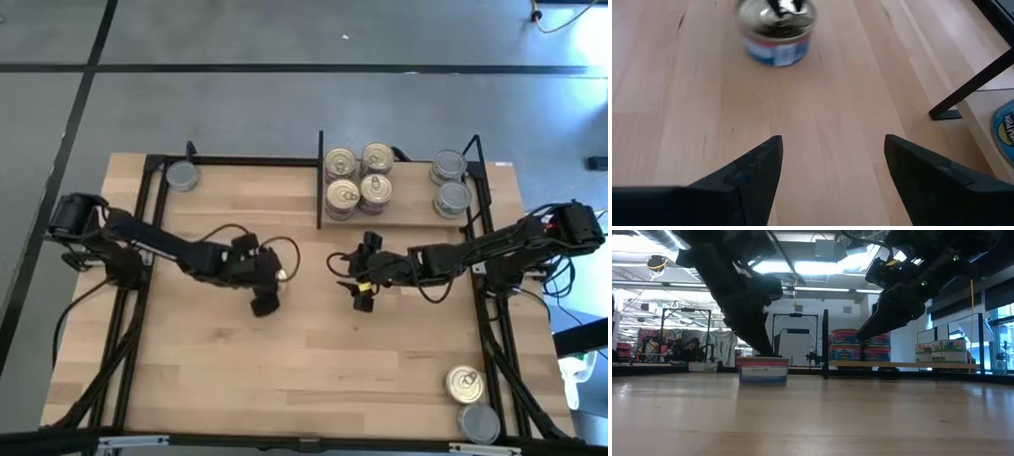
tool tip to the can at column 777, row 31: 0.144 meters
